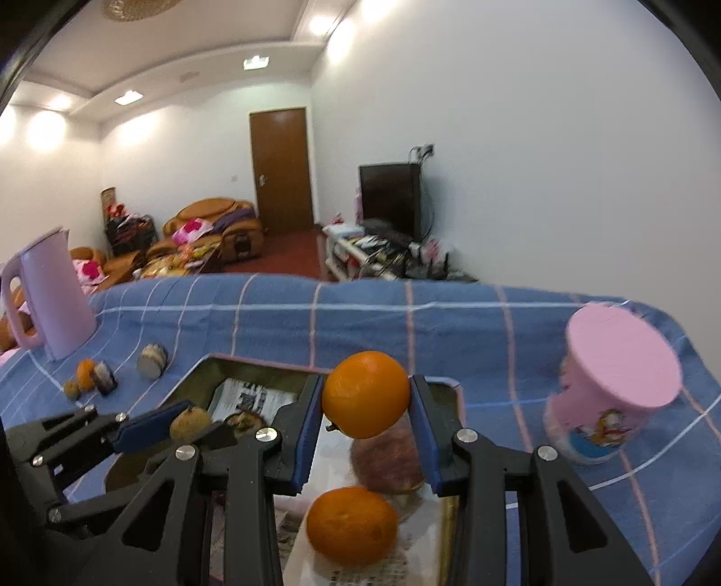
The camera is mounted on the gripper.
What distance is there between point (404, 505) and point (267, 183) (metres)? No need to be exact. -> roughly 4.4 metres
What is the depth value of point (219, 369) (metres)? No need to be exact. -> Point (219, 369) sits about 0.2 metres away.
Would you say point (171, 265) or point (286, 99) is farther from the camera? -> I think point (286, 99).
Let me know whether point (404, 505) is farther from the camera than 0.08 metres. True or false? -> true
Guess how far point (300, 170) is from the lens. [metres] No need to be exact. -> Roughly 3.9 metres.
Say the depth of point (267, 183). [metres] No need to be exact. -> 3.7 metres or so.
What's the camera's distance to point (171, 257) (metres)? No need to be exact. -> 1.8 metres from the camera.
